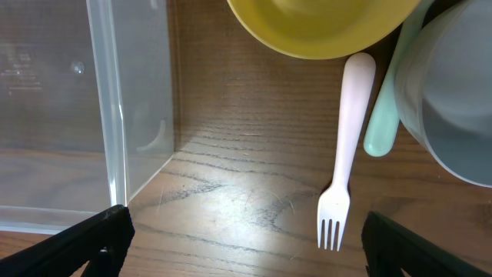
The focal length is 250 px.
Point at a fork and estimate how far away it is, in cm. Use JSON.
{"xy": [334, 203], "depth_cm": 20.9}
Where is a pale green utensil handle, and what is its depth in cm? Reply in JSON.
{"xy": [385, 118], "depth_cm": 18.4}
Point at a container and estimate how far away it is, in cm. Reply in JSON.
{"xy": [86, 91], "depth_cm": 22.0}
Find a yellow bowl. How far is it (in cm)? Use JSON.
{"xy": [311, 29], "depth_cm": 18.2}
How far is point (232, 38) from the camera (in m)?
0.194
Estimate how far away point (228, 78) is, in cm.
20.2
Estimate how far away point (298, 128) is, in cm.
20.4
